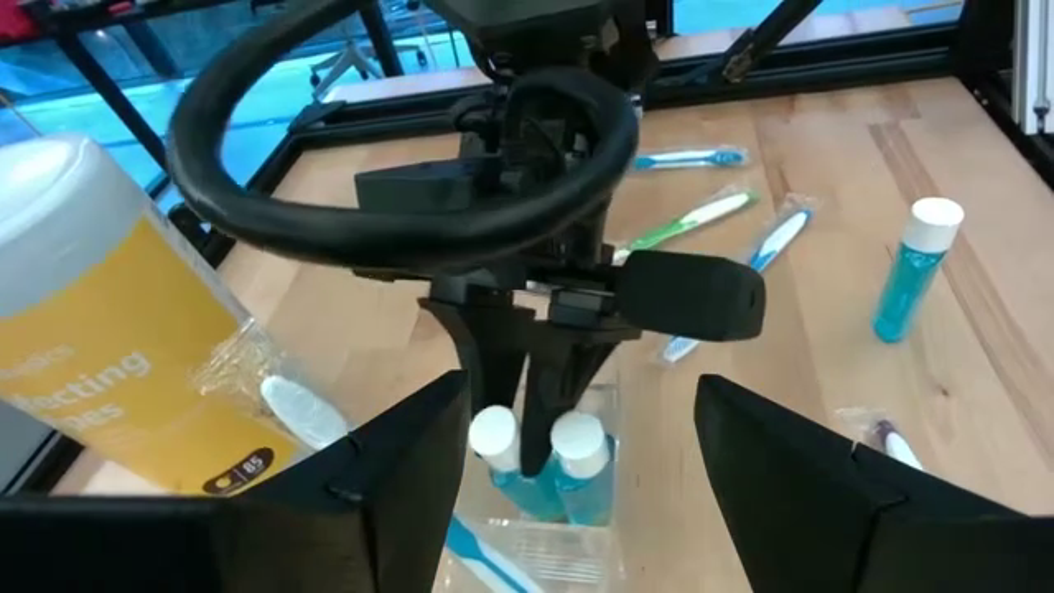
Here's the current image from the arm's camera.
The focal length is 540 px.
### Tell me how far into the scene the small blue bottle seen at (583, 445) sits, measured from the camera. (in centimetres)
The camera is 22.1 centimetres from the small blue bottle seen at (583, 445).

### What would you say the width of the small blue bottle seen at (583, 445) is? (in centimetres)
roughly 2.4 centimetres

